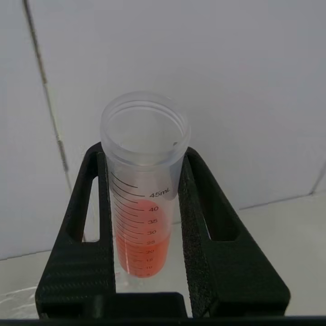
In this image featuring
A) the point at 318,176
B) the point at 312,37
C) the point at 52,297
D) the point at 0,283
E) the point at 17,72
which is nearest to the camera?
the point at 52,297

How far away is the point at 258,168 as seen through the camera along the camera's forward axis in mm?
461

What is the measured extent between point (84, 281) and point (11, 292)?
40.5 cm

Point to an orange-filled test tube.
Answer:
(143, 190)

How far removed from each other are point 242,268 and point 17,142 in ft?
0.986

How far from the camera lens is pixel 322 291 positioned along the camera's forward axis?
1.393 ft

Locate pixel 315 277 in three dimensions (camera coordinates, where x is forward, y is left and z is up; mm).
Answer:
(440, -209, -159)

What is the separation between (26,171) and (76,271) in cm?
30.3

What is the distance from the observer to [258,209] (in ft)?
1.719

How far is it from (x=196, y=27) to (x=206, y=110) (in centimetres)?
10.0

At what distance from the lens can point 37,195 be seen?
1.197 feet

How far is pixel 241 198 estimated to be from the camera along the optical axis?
49.6 centimetres

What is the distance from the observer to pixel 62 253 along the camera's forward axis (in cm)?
7.4

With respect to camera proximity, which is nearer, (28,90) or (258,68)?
(28,90)

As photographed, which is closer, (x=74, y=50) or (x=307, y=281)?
(x=74, y=50)

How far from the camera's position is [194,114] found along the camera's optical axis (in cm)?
36.3

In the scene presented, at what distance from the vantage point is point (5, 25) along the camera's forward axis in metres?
0.240

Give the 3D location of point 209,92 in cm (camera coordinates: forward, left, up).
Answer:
(35.1, -5.3, 8.3)
